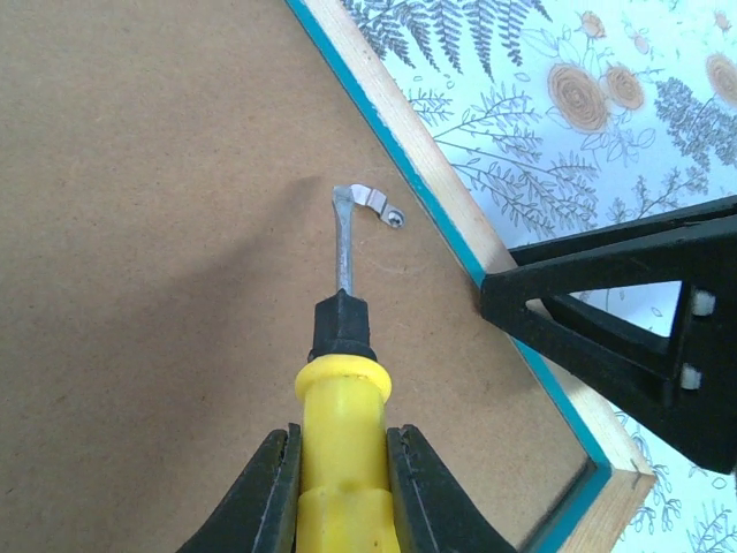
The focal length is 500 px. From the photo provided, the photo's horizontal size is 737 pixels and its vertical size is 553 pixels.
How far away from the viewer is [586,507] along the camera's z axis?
0.576 ft

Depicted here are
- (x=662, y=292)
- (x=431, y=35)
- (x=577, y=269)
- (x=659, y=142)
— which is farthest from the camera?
(x=659, y=142)

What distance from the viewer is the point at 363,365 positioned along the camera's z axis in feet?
0.31

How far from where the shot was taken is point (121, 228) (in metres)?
0.14

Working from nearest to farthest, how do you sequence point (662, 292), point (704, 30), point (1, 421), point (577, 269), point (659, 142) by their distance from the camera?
point (1, 421)
point (577, 269)
point (662, 292)
point (659, 142)
point (704, 30)

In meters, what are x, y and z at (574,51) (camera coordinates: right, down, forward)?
(0.108, -0.119, 0.270)

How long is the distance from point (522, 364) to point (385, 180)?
0.08 metres

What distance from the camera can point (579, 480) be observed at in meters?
0.18

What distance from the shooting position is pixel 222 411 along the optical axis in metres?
0.14

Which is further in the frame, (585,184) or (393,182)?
(585,184)

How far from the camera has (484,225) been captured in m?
0.18

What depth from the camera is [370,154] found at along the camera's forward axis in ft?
0.60

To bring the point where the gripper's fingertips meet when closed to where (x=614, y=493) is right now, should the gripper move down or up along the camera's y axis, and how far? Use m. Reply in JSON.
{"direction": "down", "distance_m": 0.042}

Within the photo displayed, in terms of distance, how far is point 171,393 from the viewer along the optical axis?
132 mm

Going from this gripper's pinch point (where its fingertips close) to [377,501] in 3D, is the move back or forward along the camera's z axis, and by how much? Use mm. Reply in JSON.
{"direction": "back", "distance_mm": 32}

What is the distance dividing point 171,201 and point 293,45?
0.257 ft

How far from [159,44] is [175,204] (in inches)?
2.19

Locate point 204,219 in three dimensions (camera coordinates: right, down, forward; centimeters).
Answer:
(-5.0, -1.7, 14.7)

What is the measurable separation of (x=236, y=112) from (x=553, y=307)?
0.423ft

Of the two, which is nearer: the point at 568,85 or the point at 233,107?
the point at 233,107

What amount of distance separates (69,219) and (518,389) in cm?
15.7

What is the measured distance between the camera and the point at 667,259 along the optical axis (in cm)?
13.1

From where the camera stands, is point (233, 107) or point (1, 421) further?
point (233, 107)

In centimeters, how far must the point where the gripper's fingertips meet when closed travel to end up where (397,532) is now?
4.0

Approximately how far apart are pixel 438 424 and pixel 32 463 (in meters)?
0.12

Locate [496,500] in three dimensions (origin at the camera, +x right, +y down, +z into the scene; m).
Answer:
(0.042, 0.074, 0.168)

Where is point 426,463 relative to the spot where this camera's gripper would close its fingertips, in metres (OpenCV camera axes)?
(0.013, -0.006, -0.020)
